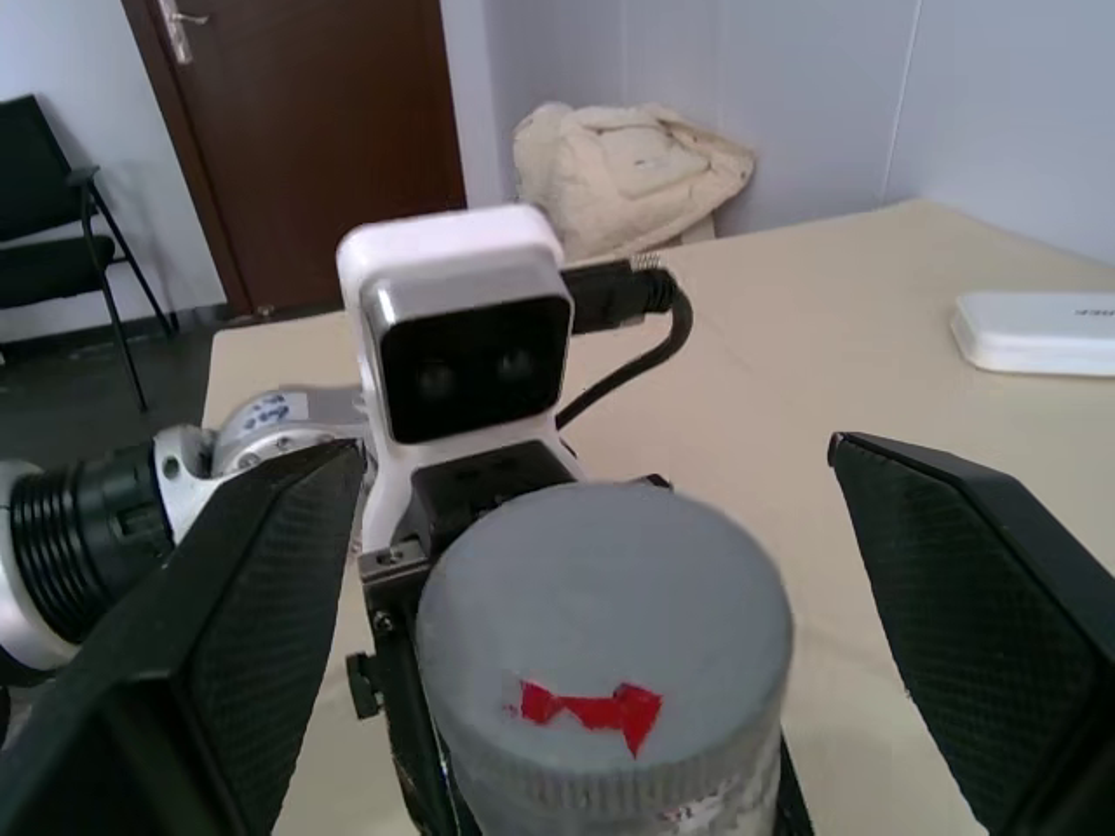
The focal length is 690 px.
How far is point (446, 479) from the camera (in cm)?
15.7
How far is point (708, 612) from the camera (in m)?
0.07
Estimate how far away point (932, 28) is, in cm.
74.7
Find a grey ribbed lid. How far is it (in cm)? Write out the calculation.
Pixel: (582, 591)
Opposite edges: (418, 649), (790, 649)
Size in pixels = 790 − 418 = 372 px
True size ≈ 4.1 cm
Depth = focal length × true size / size in pixels = 690 × 4.1 / 372 = 7.6 cm
